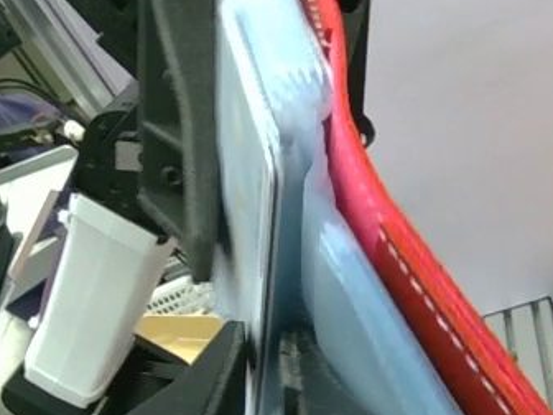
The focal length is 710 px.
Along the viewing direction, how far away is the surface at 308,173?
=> Around 12.7 cm
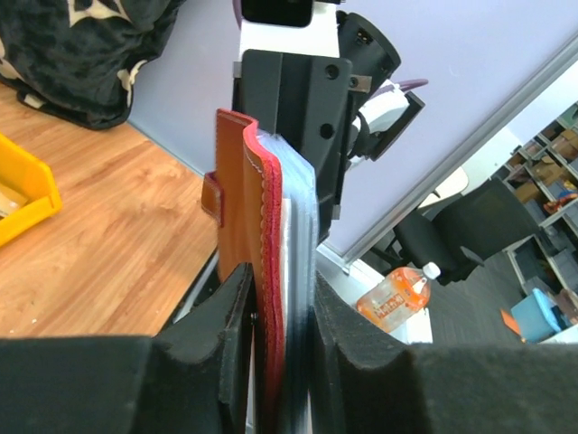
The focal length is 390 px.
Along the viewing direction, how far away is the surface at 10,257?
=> Around 51.3 cm
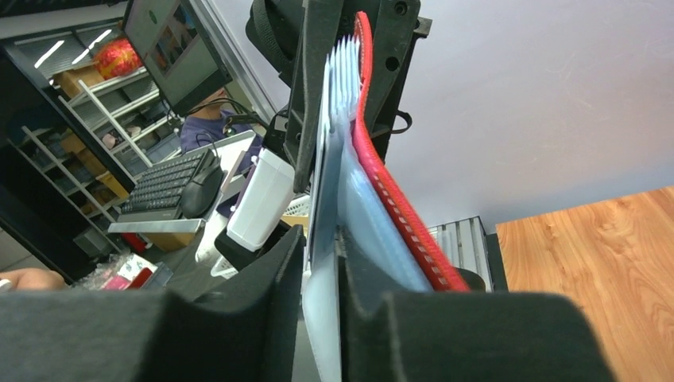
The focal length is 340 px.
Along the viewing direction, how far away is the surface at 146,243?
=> Around 434.1 cm
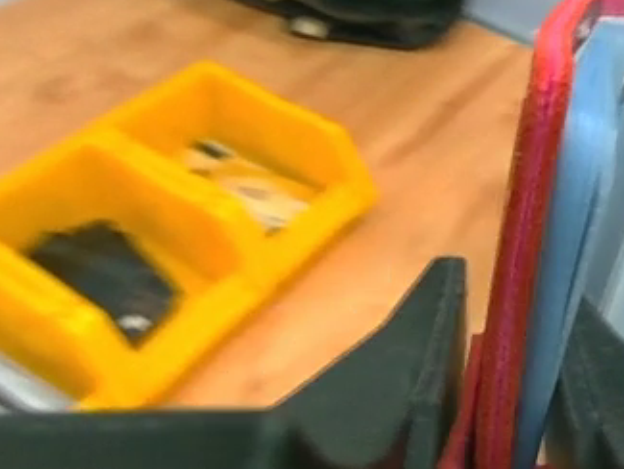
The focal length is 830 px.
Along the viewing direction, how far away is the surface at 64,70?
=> Around 83.5 cm
